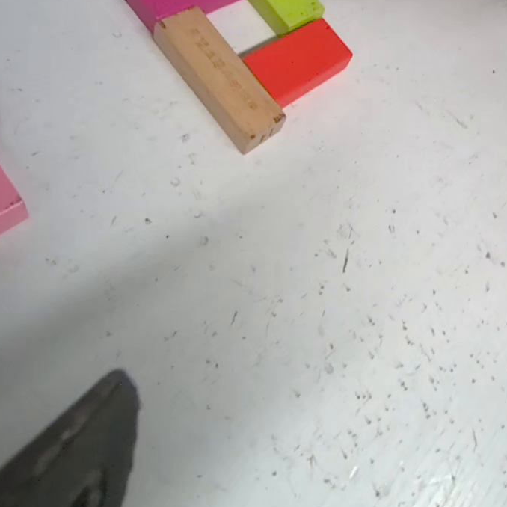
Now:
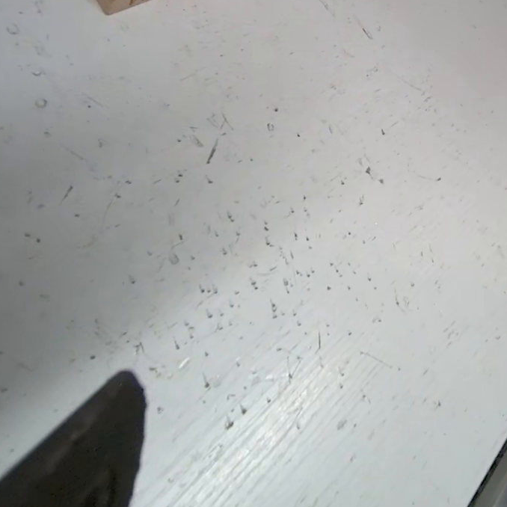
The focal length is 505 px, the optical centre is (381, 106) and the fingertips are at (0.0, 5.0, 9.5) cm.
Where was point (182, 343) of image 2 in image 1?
[349, 452]
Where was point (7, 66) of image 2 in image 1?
[175, 214]
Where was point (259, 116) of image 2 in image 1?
[379, 220]
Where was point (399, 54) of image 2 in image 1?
[495, 137]
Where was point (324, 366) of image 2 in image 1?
[484, 464]
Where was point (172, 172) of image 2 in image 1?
[315, 285]
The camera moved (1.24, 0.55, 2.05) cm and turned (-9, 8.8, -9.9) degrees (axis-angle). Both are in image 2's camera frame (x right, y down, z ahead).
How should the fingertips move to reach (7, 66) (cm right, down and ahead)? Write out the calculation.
In image 1: (175, 214)
Lens distortion: small
Without the rotation = (175, 214) rotated by (9, -8.8, 9.9) degrees = (72, 93)
Parallax in x = 72 - 7 = 65 px
Pixels from centre = 72 - 381 = -309 px
Depth = (focal length * move right - pixels from centre * move ahead) / parallax = (505 * 1.24 - (-309) * 2.05) / 65 = (626.2 - (-633.45)) / 65 = 1259.65 / 65 = 19.4 cm
Right of the camera = (x - centre x) * depth / focal length = (7 - 381) * 19.4 / 505 = -14.4 cm
Down from the camera = (y - centre y) * depth / focal length = (66 - 106) * 19.4 / 505 = -1.5 cm
From the fingertips = (right, down, depth) - fingertips = (-14.4, -1.5, 19.4) - (0.0, 5.0, 9.5) = (-14.4, -6.5, 9.9) cm
If I closed now, would that point be between the fingertips? no
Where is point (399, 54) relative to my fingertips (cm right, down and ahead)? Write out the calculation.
In image 1: (495, 137)
Lens distortion: small
Without the rotation = (495, 137) rotated by (9, -8.8, 9.9) degrees = (416, 70)
Parallax in x = 416 - 399 = 17 px
Pixels from centre = 416 - 381 = 35 px
Depth = (focal length * move right - pixels from centre * move ahead) / parallax = (505 * 1.24 - 35 * 2.05) / 17 = (626.2 - 71.75) / 17 = 554.45 / 17 = 32.6 cm
Right of the camera ≈ 1.1 cm
Down from the camera ≈ -3.1 cm
From the fingertips = (right, down, depth) - fingertips = (1.1, -3.1, 32.6) - (0.0, 5.0, 9.5) = (1.1, -8.1, 23.1) cm
If I closed now, would that point be between the fingertips? no
